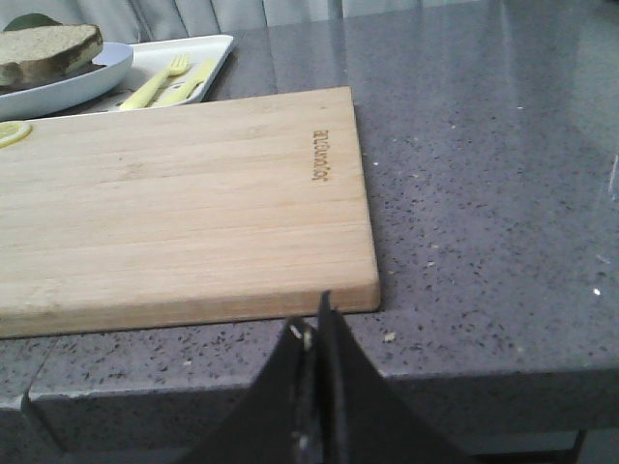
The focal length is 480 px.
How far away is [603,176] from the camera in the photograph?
0.867 feet

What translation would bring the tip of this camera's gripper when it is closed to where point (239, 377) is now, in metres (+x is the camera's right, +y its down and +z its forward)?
(-0.028, 0.027, 0.062)

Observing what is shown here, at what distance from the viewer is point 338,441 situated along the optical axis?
0.07 meters

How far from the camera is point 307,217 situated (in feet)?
0.77

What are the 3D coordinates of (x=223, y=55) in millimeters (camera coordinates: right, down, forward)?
(-93, -186, 539)

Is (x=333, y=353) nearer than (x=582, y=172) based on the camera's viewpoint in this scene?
Yes

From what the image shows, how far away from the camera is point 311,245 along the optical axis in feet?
0.71

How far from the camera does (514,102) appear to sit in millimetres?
364

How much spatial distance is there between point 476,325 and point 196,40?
0.56 meters

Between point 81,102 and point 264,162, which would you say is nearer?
point 264,162

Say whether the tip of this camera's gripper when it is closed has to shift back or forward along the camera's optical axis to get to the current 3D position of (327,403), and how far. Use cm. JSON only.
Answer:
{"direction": "back", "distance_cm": 2.9}

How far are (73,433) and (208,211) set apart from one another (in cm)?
11.5

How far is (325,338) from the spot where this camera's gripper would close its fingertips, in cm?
2.0

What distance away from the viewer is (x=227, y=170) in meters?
0.29

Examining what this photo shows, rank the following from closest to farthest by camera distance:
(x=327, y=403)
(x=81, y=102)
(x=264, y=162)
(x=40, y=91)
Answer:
(x=327, y=403), (x=264, y=162), (x=40, y=91), (x=81, y=102)

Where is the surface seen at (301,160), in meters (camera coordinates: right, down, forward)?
(-0.003, -0.036, 0.288)

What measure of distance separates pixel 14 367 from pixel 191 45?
0.52 meters

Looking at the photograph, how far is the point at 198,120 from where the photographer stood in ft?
1.20

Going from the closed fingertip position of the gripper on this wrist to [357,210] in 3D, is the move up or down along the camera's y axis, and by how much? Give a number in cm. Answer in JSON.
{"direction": "up", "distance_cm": 3.7}

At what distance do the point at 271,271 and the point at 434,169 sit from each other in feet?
0.46

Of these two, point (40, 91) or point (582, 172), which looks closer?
point (582, 172)

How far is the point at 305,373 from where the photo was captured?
88 millimetres

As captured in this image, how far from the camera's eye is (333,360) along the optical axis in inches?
3.54

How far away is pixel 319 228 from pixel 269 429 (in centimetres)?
15.9

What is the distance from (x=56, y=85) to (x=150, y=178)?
198mm

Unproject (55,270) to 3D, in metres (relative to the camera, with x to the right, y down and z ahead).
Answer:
(-0.117, 0.023, 0.224)

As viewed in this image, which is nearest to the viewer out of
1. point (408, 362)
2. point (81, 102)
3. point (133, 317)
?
point (408, 362)
